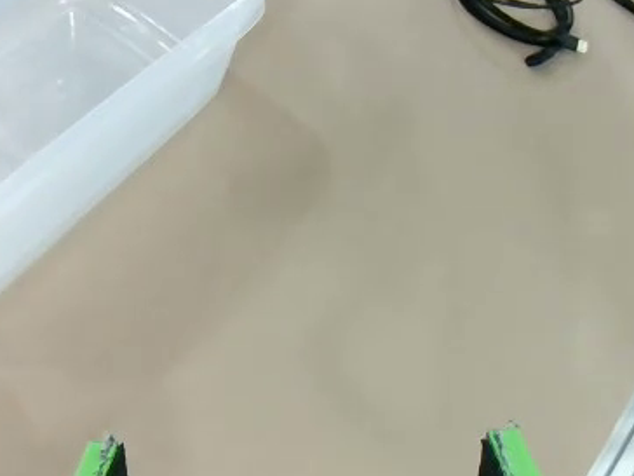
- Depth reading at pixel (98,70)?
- Approximately 439 millimetres
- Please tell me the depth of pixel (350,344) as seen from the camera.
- Approximately 398 millimetres
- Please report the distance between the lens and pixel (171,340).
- Approximately 371 millimetres
